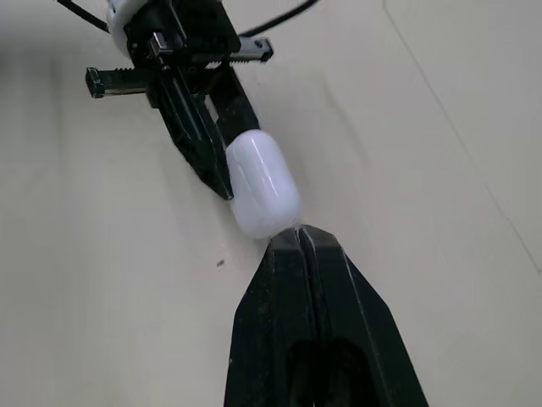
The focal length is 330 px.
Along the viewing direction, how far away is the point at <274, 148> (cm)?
16.6

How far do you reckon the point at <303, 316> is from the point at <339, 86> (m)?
0.272

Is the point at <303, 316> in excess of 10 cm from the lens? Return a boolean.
false

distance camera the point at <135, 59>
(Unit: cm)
16.4

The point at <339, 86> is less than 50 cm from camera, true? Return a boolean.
true

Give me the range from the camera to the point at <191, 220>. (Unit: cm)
23.6

